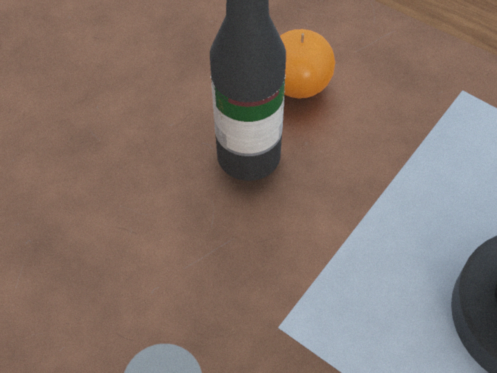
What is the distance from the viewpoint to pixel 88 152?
69.6 cm

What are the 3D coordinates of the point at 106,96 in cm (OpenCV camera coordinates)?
(-14.0, -8.9, 73.1)

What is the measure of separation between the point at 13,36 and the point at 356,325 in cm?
46.3

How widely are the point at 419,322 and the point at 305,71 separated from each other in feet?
0.808

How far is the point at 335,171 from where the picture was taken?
0.683 meters

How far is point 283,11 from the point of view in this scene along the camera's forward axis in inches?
31.17

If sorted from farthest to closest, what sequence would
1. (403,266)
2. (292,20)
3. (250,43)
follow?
(292,20)
(403,266)
(250,43)

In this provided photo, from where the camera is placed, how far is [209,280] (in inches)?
24.63

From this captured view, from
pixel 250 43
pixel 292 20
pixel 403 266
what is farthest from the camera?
pixel 292 20

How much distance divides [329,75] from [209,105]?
12.1 cm

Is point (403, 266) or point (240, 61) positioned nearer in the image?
point (240, 61)

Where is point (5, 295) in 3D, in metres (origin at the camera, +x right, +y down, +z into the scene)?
(-0.204, 0.091, 0.619)

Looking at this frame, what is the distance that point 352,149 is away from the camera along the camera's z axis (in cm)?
69.6

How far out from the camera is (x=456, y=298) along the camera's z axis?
0.592 metres

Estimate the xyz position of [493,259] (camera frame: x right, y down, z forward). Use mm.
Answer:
(197, 59, 595)

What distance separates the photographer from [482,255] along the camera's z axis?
0.597 m

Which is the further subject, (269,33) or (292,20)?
(292,20)

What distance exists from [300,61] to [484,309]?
0.272 meters

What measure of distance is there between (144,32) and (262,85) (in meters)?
0.256

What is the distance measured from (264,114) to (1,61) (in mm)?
317

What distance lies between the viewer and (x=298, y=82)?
688 millimetres

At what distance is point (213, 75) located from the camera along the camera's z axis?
0.578 meters
